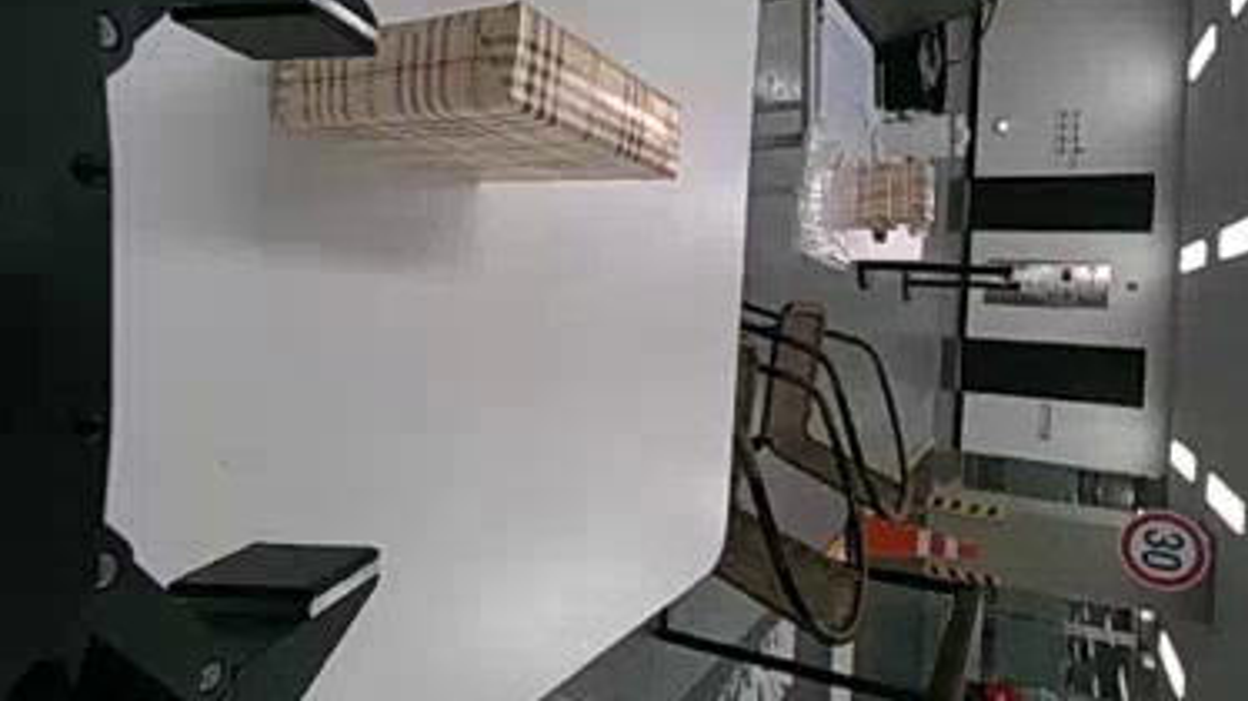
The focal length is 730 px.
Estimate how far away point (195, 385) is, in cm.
22.9
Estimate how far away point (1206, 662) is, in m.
6.717
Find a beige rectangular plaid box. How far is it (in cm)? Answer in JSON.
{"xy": [488, 95], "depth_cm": 20.7}
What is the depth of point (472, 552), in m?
0.353
